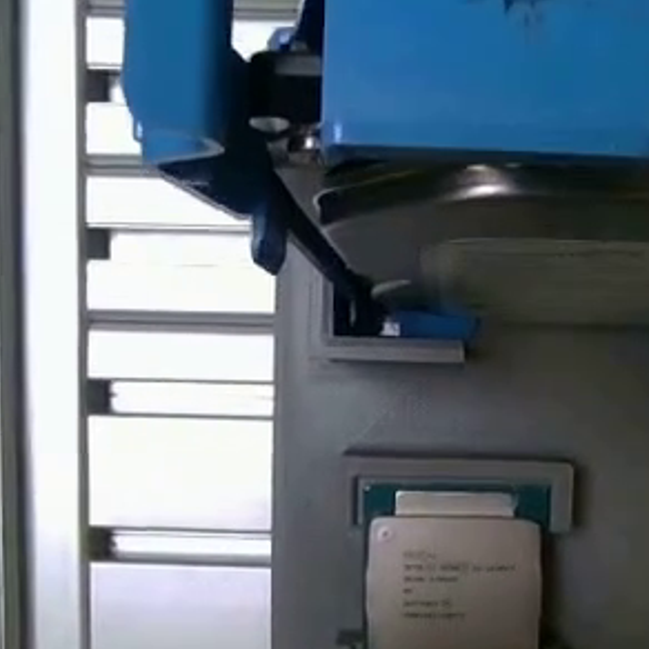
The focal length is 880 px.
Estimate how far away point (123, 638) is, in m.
0.231
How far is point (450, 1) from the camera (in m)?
0.064
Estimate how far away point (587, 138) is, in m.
0.064
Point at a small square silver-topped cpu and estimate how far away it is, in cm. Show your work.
Position in the image: (454, 583)
Opposite edges: (367, 593), (541, 593)
Span in the image = 541 - 367 = 174 px
Real span ≈ 4.1 cm
Distance from the camera = focal length * real span / span in the image = 880 * 4.1 / 174 = 20.7 cm
